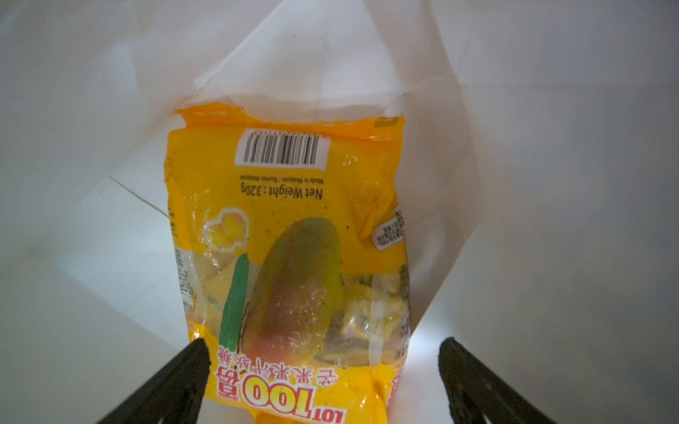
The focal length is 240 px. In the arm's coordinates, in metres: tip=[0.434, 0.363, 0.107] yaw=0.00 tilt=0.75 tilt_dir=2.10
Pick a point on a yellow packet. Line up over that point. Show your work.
Yellow packet: at (286, 221)
Spot straight below the gripper: (351, 330)
Offset right in the image ≈ -0.027 m
Offset up in the image ≈ 0.050 m
Image right, in the arm's axes = (cos(yaw), sin(yaw)) = (cos(0.00), sin(0.00)) = (1.000, 0.000)
Image up, in the arm's axes = (-sin(yaw), cos(yaw)) = (0.000, 1.000)
Move = offset right · image right + offset up · image up = -0.027 · (1.000, 0.000) + 0.050 · (0.000, 1.000) = (-0.027, 0.050) m
Target = tip + move = (0.434, 0.363) + (-0.027, 0.050) = (0.407, 0.413) m
Distance to move = √((-0.027)² + 0.050²) = 0.057 m
Already lined up (within 0.02 m)? 0.057 ≥ 0.02, so no
